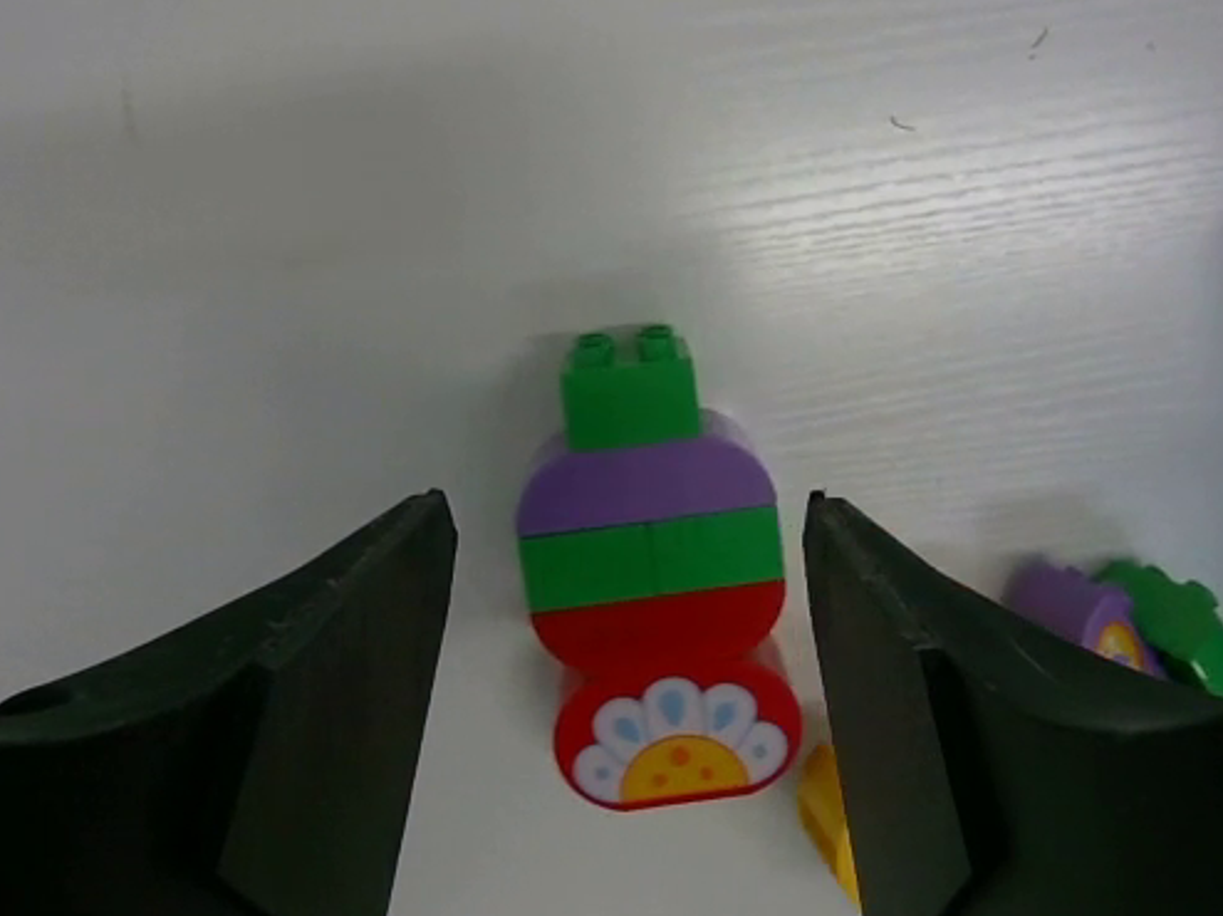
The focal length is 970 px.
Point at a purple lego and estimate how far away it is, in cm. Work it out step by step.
Location: (711, 474)
Edge pixels: (527, 488), (752, 456)
Apparent span = √((752 - 527)² + (488 - 456)²) = 227 px
Physical span ≈ 5.3 cm
Distance = focal length · physical span / apparent span = 970 · 5.3 / 227 = 22.6 cm
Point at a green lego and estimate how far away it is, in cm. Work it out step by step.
Location: (627, 399)
Edge pixels: (563, 395), (693, 379)
Apparent span = √((693 - 563)² + (395 - 379)²) = 131 px
Physical span ≈ 3.0 cm
Distance = focal length · physical span / apparent span = 970 · 3.0 / 131 = 22.2 cm
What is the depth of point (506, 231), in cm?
24.7
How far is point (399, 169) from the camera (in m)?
0.243
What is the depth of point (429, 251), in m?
0.247
